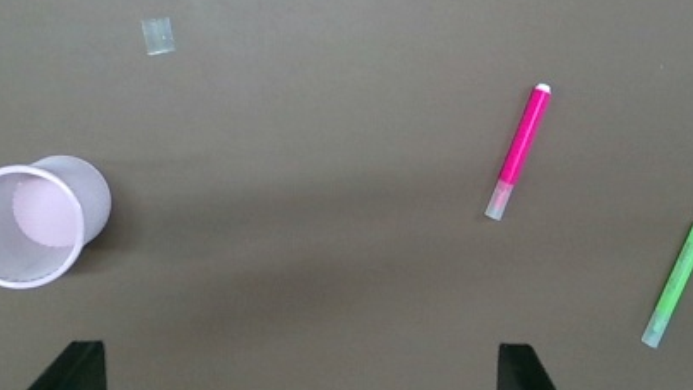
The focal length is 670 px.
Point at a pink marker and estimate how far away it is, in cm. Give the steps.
Location: (515, 149)
Endpoints: (491, 217), (545, 84)
Size in pixels = √((545 − 491)² + (217 − 84)²) = 144 px
True size ≈ 13.2 cm
Distance = focal length × true size / size in pixels = 670 × 13.2 / 144 = 61.4 cm
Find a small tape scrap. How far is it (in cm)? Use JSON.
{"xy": [156, 33], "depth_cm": 56.9}
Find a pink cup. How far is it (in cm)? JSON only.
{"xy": [24, 226], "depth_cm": 55.5}
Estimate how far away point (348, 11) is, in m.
0.59
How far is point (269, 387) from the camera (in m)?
0.60
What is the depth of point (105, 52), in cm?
56.4
